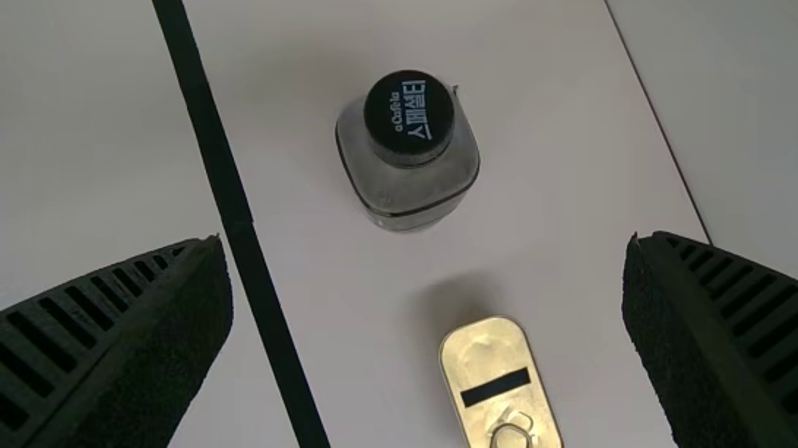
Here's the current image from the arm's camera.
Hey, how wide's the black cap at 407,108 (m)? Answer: 0.038 meters.
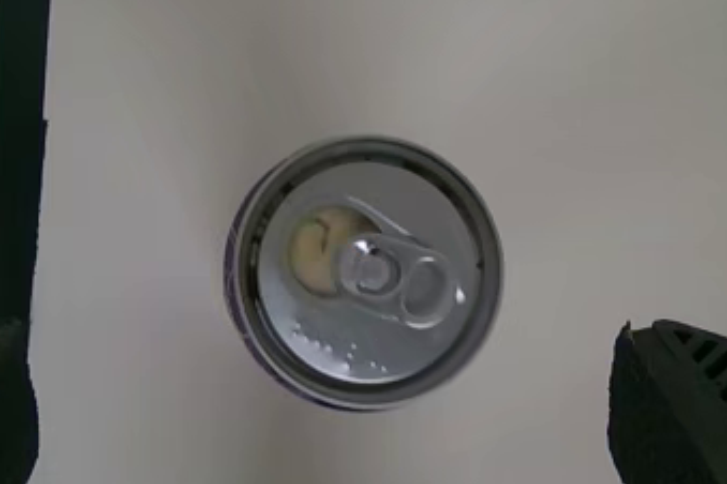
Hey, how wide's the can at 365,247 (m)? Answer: 0.055 meters.
